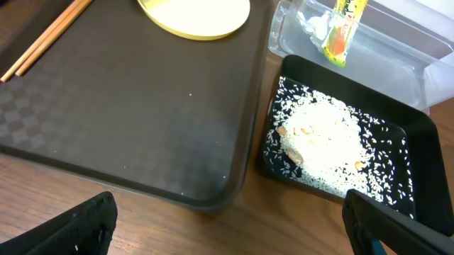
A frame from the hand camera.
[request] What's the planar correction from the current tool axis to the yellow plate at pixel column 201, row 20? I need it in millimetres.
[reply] left by 40 millimetres / up by 73 millimetres
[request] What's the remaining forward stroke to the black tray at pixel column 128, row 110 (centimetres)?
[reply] 18.8 centimetres
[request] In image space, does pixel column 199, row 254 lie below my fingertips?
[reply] yes
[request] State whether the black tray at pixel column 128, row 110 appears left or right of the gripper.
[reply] left
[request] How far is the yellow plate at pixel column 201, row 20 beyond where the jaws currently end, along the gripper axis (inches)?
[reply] 12.9 inches
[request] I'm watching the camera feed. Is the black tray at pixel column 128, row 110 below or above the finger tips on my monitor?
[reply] above
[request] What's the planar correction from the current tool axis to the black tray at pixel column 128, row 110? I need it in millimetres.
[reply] left by 118 millimetres / down by 27 millimetres
